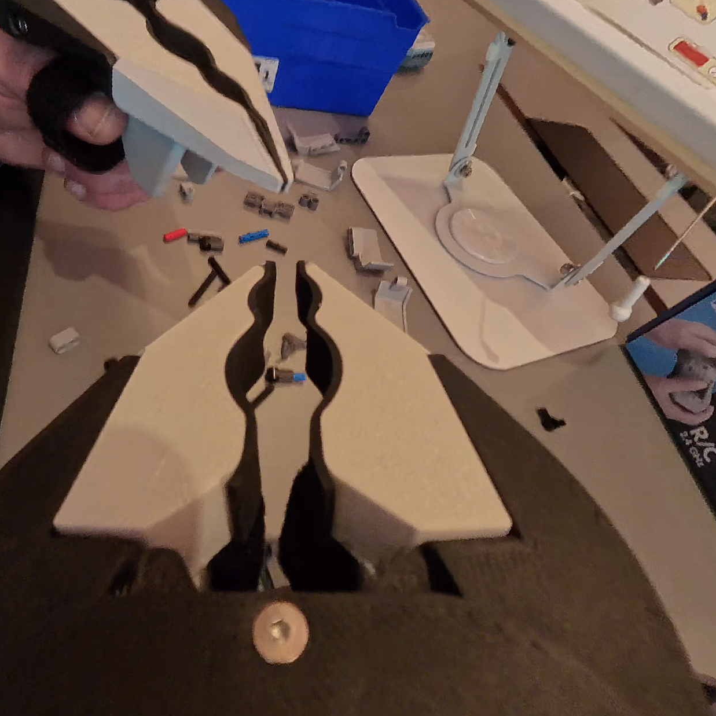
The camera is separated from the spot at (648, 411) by 38.5 cm.
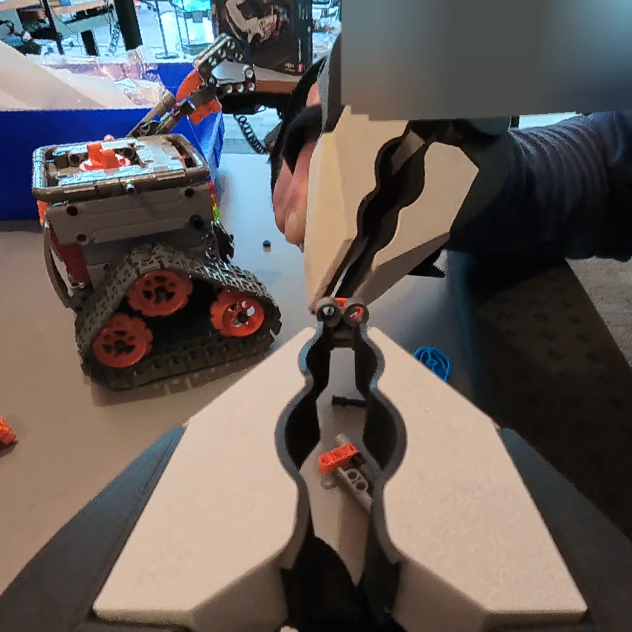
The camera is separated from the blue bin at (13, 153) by 49.5 cm.
